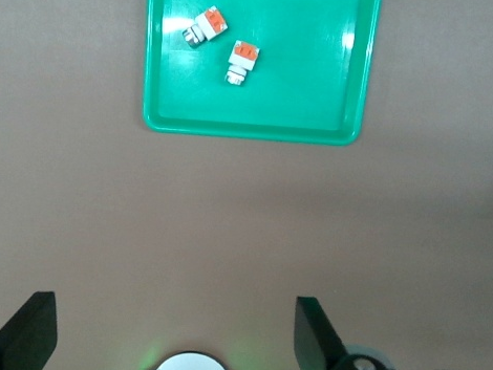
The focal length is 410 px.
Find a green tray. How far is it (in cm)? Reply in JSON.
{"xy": [311, 18], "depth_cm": 61.5}
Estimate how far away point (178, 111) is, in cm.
65.5
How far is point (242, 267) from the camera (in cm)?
71.7
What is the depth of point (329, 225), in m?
0.695
